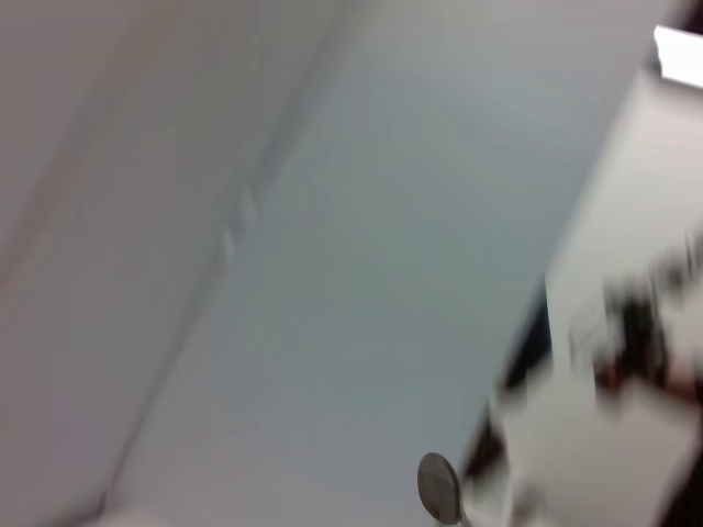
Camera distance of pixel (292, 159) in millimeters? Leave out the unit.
881
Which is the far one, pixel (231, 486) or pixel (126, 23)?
pixel (231, 486)
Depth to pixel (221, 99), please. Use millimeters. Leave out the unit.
672
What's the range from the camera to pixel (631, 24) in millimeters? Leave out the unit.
859
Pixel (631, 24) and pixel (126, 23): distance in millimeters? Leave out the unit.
648
